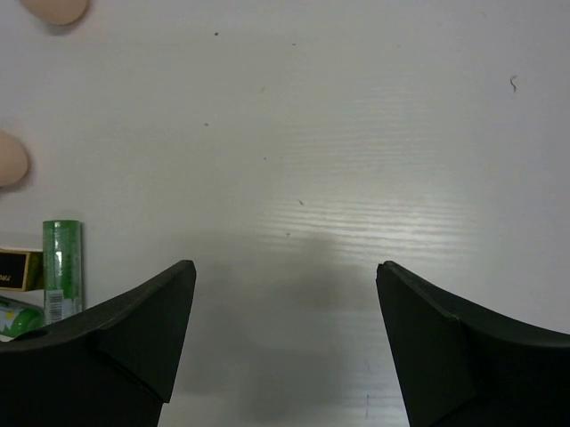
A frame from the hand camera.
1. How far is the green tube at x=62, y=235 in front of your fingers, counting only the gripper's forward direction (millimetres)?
44 millimetres.
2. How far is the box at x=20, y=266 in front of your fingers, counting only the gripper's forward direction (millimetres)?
26 millimetres.
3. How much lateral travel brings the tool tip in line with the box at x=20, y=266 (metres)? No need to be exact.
0.15 metres left, approximately.
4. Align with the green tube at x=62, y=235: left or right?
Left, judging by the image.
